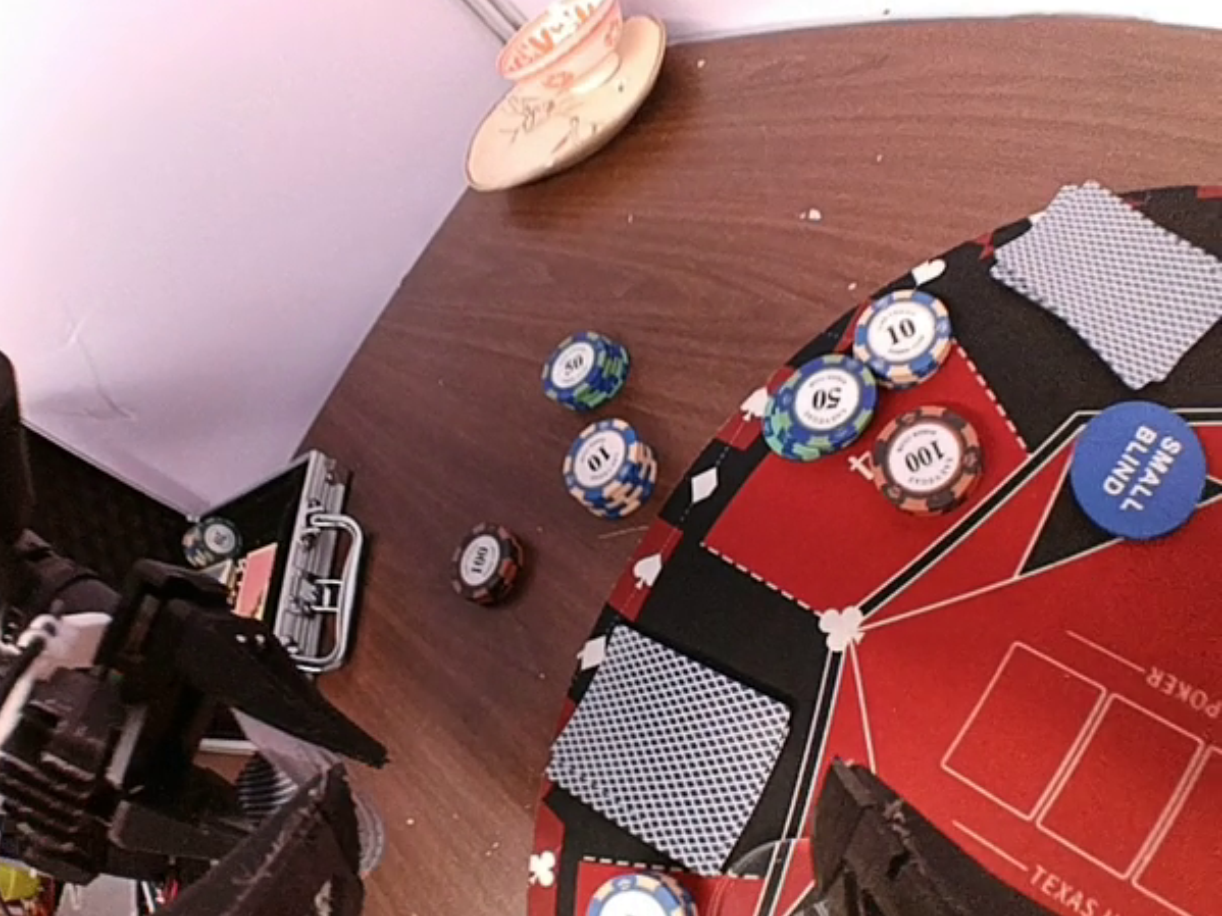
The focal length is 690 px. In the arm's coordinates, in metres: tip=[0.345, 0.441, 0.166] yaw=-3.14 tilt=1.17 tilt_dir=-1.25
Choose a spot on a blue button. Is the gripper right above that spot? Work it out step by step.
Blue button: pixel (1137, 476)
Going straight down, the gripper lands at: (855, 832)
Error right in the image ≈ 0.121 m
Error up in the image ≈ 0.083 m
Image right, in the arm's axes = (cos(yaw), sin(yaw)) = (cos(-3.14), sin(-3.14)) = (-1.000, -0.002)
Image up, in the arm's axes = (-sin(yaw), cos(yaw)) = (0.002, -1.000)
Move = error right × image right + error up × image up = 0.121 × (-1.000, -0.002) + 0.083 × (0.002, -1.000) = (-0.121, -0.083) m
New position = tip + move = (0.345, 0.441) + (-0.121, -0.083) = (0.224, 0.358) m
Distance to move = √((-0.121)² + (-0.083)²) = 0.147 m
Lined up (within 0.02 m)? 0.147 ≥ 0.02, so no
